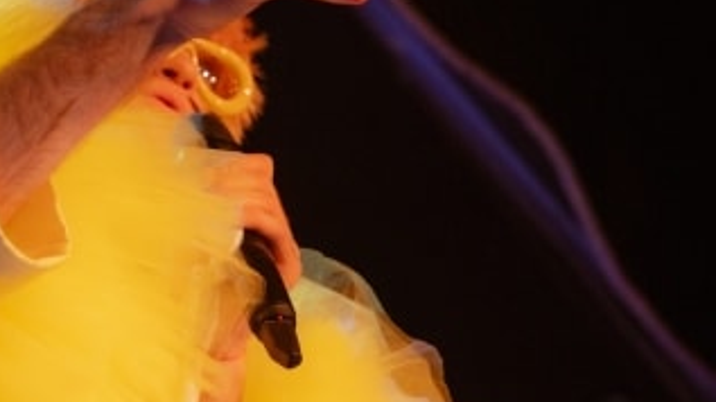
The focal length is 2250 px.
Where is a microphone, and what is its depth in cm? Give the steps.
Position in the image: (263, 263)
Opposite edges: (211, 114), (292, 366)
Span in the image = sqrt((292 - 211)^2 + (366 - 114)^2) = 265 px
Real span ≈ 23.5 cm
Depth = focal length * real span / span in the image = 2250 * 23.5 / 265 = 199.5 cm
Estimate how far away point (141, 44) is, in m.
1.793
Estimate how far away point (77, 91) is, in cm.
177.2
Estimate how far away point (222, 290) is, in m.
1.980
